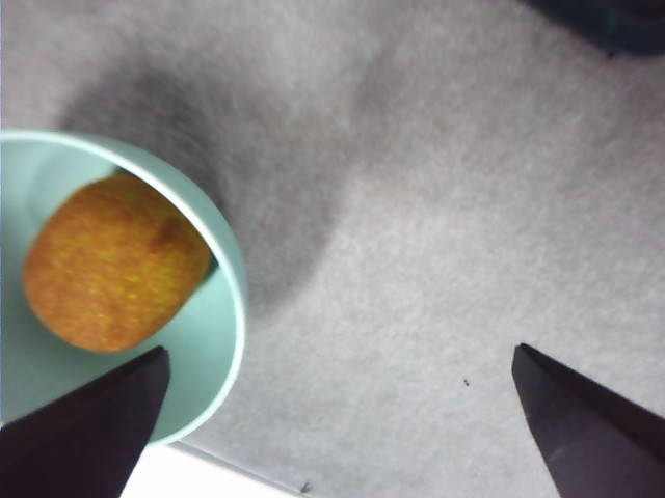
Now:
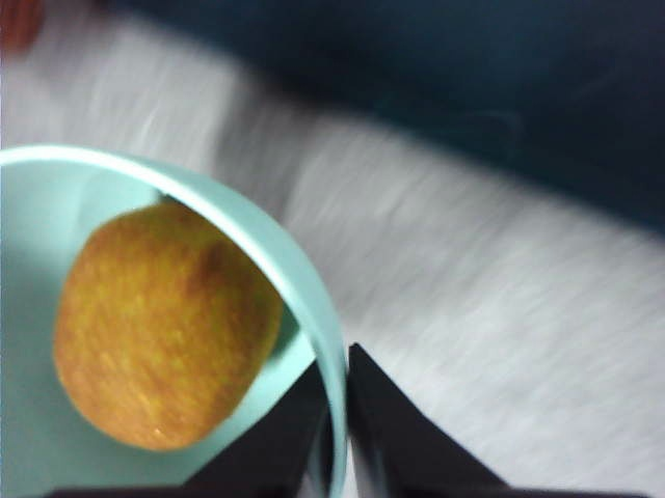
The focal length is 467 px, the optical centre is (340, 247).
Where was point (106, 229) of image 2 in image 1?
moved
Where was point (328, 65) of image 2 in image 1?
out of view
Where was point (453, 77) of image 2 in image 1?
out of view
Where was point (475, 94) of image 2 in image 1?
out of view
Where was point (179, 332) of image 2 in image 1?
moved
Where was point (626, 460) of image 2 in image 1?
[520, 260]
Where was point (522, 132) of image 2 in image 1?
out of view
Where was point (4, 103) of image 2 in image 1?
out of view
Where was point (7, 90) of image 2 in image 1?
out of view
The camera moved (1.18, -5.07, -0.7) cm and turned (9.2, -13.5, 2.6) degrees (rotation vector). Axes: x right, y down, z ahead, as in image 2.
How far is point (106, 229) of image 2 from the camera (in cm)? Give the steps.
Same point in image 1: it moved, so can't triangulate
Depth ≈ 12.2 cm
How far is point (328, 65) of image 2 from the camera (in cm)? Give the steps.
Same point in image 1: out of view, so can't triangulate
Depth ≈ 16.9 cm
